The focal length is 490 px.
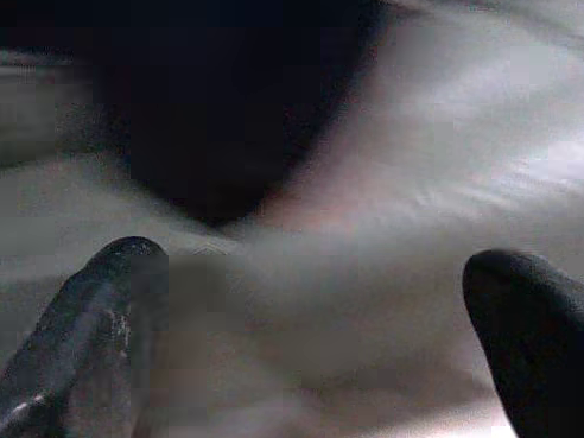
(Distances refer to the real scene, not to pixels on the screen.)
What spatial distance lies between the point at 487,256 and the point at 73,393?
7.6 cm

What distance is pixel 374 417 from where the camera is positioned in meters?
0.831

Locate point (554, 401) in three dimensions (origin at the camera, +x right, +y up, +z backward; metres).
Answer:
(0.039, -0.027, -0.070)

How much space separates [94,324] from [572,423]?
0.220ft

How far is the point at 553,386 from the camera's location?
2.78 inches

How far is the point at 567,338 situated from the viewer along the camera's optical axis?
68mm

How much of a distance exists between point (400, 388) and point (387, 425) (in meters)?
0.069

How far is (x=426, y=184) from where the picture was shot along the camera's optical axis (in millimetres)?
551

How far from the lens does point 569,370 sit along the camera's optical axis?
0.067 metres

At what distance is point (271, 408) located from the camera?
34.65 inches

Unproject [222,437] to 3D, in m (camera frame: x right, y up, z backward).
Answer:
(-0.128, -0.401, -0.869)

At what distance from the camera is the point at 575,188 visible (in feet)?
1.704

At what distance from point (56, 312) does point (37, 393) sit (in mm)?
14

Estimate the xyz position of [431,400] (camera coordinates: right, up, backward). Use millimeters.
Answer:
(240, -314, -824)

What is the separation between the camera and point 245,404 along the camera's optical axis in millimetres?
844

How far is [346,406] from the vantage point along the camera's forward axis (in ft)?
2.801

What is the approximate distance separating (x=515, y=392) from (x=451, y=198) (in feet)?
1.577
